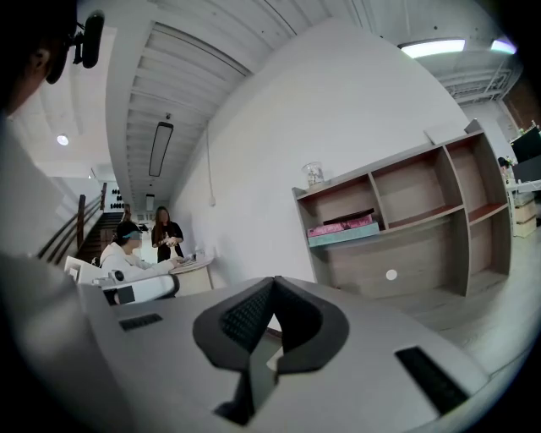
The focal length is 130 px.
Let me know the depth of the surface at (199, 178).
1595 millimetres

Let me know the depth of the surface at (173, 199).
2792 millimetres

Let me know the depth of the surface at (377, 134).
423 millimetres

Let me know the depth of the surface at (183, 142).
1711 millimetres

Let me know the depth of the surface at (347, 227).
398 millimetres

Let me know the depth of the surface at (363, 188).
487 millimetres

